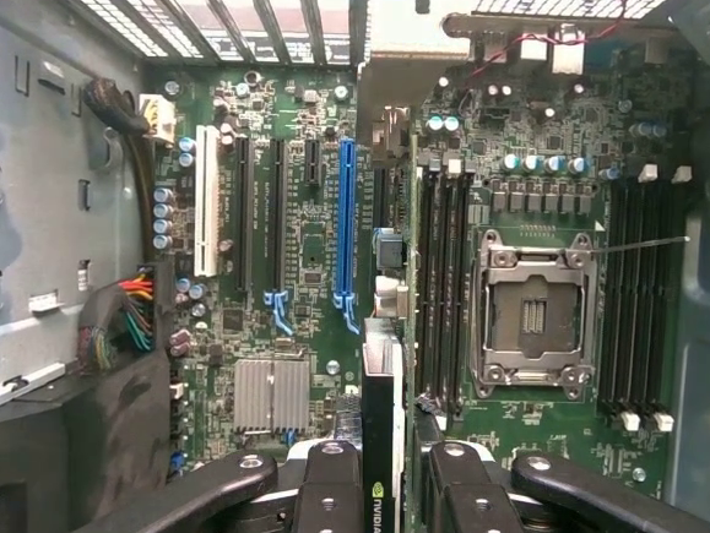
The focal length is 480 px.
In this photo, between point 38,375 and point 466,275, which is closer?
point 38,375

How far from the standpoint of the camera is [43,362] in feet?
0.667

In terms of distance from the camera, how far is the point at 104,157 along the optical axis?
247mm

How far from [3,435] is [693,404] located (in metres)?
0.341

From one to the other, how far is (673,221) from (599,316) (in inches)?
2.89

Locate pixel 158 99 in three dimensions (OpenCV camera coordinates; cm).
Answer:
(-10.8, -9.2, 26.6)

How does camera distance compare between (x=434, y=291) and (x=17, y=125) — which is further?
(x=434, y=291)

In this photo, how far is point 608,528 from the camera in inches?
3.38

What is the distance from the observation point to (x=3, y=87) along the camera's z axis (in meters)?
0.176

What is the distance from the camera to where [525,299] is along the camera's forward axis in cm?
29.1

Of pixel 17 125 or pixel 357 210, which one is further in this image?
pixel 357 210

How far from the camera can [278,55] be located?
26.9cm

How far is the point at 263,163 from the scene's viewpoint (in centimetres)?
28.8

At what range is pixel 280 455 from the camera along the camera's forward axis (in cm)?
29.9

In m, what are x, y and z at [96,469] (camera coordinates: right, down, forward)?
(-0.107, 0.084, 0.200)

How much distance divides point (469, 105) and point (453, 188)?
49 millimetres

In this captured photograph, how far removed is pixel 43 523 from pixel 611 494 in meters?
0.191

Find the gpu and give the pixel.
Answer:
(381, 380)
